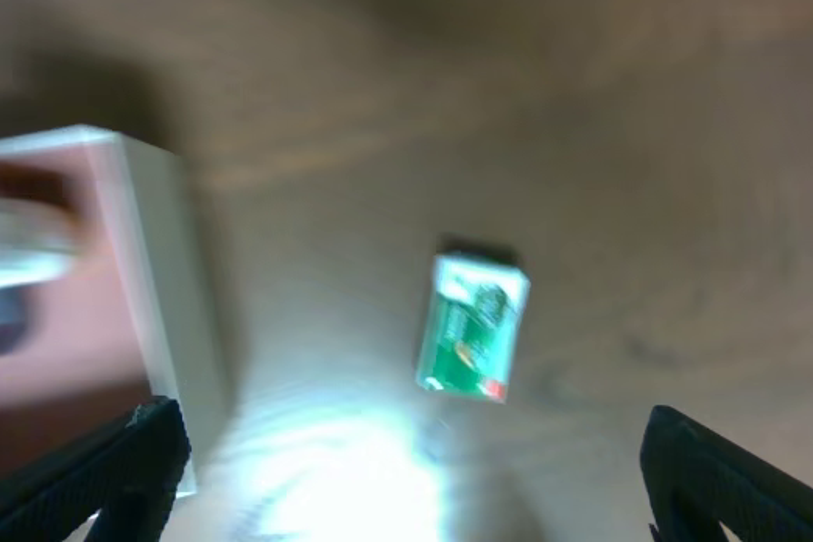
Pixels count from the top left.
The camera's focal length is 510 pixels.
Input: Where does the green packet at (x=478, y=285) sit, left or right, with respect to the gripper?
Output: right
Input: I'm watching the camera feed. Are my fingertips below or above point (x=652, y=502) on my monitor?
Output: above
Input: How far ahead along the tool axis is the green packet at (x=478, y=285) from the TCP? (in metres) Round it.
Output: 0.22
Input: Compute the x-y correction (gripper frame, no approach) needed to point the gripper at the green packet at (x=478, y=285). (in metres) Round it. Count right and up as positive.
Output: [0.05, -0.08]
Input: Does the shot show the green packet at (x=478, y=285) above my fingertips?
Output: yes
